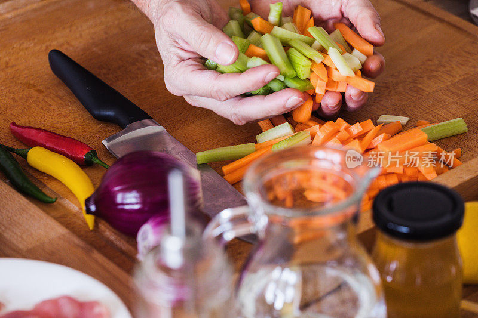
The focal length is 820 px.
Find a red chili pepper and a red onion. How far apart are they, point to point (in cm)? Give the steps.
Red chili pepper: pixel (57, 144), depth ≈ 76.4 cm
Red onion: pixel (140, 190), depth ≈ 62.7 cm
Gap in the image plane ≈ 10.1 cm
Depth gap = 76.4 - 62.7 = 13.7 cm
Total distance = √(gap in the image plane² + depth gap²) = √(10.1² + 13.7²) = 17.0 cm
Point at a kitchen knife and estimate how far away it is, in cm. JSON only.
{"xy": [138, 130], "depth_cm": 76.6}
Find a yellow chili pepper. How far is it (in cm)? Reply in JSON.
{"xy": [64, 175], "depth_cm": 72.2}
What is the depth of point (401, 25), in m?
0.959
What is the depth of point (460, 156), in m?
0.751
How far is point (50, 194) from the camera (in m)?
0.717
